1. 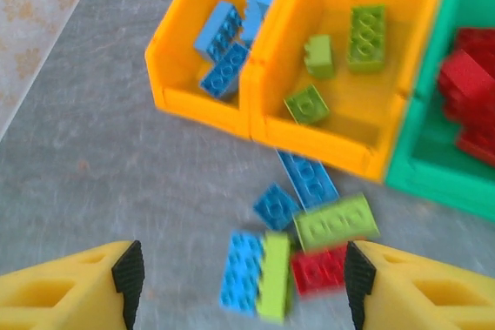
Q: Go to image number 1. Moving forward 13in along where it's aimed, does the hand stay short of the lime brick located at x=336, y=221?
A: nope
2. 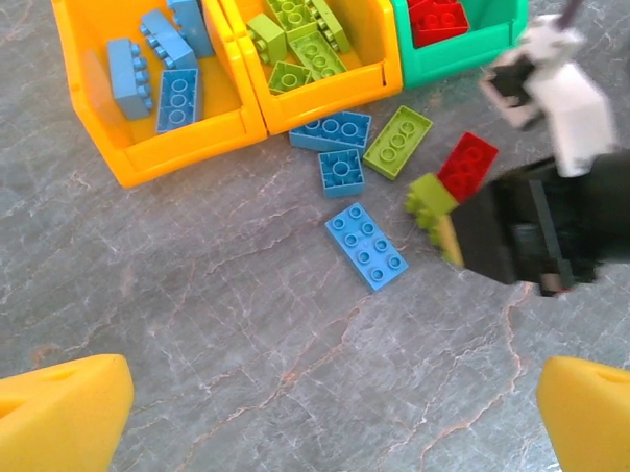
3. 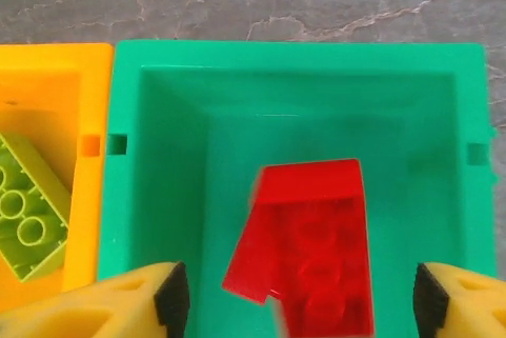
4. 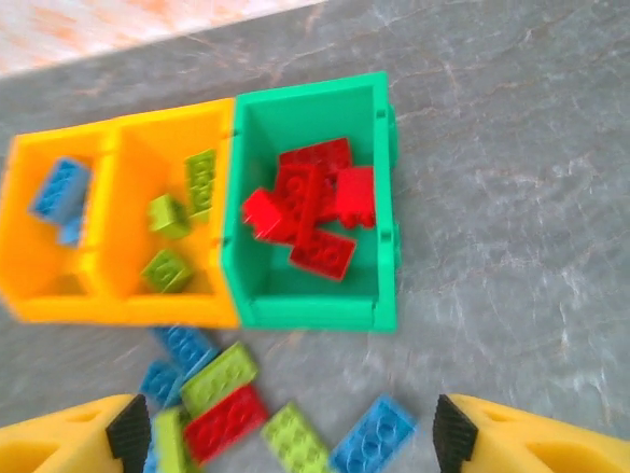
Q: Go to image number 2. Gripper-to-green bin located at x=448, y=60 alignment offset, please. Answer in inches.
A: The gripper is lined up with the green bin located at x=448, y=60 once it moves 3.8in to the right and 1.8in up.
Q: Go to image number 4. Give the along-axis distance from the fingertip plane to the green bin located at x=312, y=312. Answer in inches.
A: Projected onto the approach axis, the distance from the fingertips to the green bin located at x=312, y=312 comes to 7.5in.
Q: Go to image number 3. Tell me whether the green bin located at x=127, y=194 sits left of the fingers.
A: yep
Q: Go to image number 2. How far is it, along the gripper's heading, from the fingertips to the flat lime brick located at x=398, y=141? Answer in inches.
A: Looking down the gripper's axis, the fingertips are behind the flat lime brick located at x=398, y=141 by 11.0in.
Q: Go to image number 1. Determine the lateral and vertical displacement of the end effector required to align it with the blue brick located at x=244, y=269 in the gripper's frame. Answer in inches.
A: The gripper is lined up with the blue brick located at x=244, y=269 once it moves 0.1in to the right and 6.5in down.
